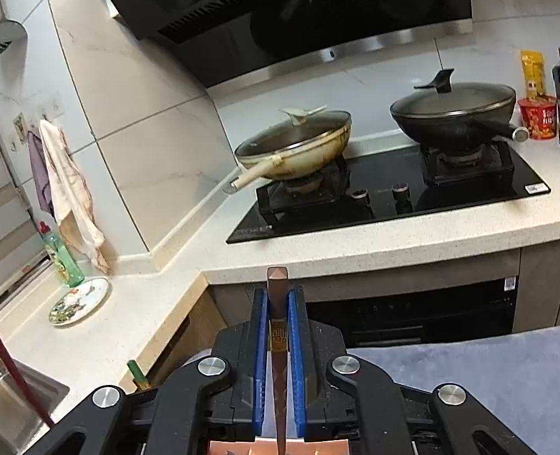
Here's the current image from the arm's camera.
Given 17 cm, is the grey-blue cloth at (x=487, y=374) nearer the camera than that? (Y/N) N
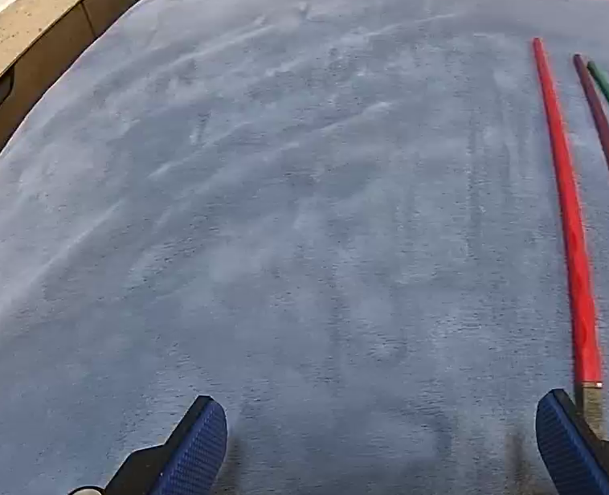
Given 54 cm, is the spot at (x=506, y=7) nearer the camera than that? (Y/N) Y
